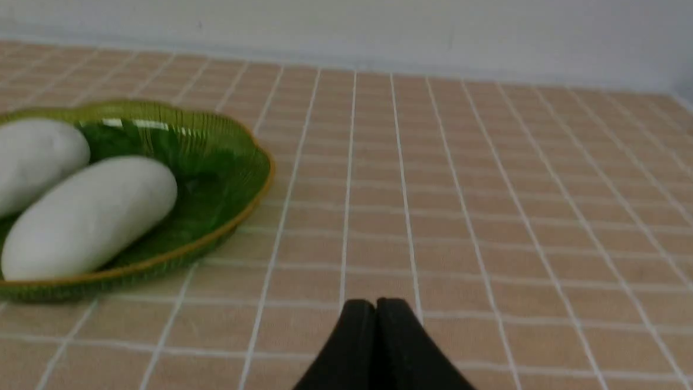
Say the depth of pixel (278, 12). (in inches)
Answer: 27.5 in
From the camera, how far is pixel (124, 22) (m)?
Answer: 0.715 m
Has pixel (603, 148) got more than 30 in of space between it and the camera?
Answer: No
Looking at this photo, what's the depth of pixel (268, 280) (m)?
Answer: 0.331 m
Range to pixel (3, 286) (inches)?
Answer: 10.9 in
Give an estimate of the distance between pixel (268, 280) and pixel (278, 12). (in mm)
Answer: 468 mm
